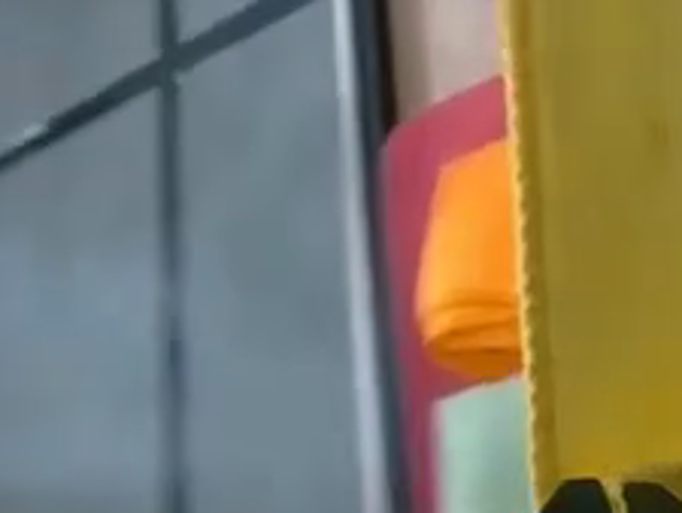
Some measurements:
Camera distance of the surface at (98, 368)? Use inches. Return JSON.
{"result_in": 91.0}
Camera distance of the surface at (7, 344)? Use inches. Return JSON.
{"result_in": 102.6}
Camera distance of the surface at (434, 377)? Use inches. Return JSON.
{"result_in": 20.0}
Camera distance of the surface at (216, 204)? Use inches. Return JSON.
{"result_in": 84.4}
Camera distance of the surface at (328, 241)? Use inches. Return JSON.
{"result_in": 74.2}
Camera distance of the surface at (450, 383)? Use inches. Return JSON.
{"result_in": 19.6}
